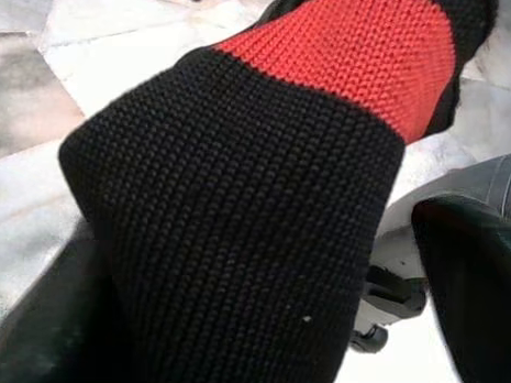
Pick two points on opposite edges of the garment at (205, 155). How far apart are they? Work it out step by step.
True size ≈ 4.3 cm
Edge pixels: (103, 110), (374, 231)
Apparent size = √((374 − 103)² + (231 − 110)²) = 297 px
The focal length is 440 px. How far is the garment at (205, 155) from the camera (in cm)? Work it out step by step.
Depth = focal length × true size / apparent size = 440 × 4.3 / 297 = 6.4 cm
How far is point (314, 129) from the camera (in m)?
0.06
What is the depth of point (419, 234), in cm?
9.9
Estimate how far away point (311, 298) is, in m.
0.06
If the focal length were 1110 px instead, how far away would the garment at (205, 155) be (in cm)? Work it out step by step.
Depth = focal length × true size / apparent size = 1110 × 4.3 / 297 = 16.1 cm
